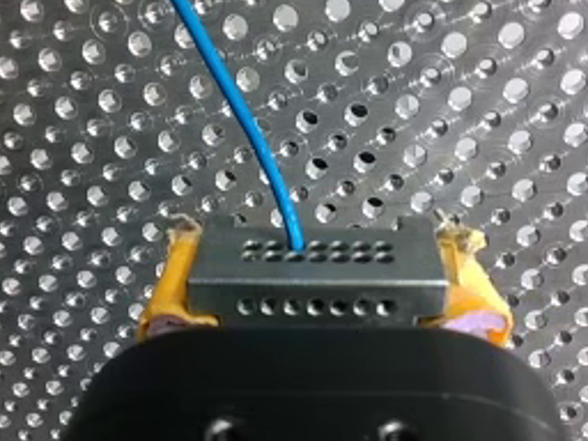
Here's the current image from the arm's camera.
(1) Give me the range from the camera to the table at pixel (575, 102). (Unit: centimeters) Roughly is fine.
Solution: 25 centimeters
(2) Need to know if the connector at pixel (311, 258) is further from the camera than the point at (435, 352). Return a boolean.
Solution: True
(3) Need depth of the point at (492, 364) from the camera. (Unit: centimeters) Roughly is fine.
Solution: 8 centimeters
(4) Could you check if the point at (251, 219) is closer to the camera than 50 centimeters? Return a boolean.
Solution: True
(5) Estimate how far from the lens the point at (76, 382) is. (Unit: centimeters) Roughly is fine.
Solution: 36 centimeters
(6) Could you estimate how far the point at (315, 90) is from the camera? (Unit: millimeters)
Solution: 268 millimeters
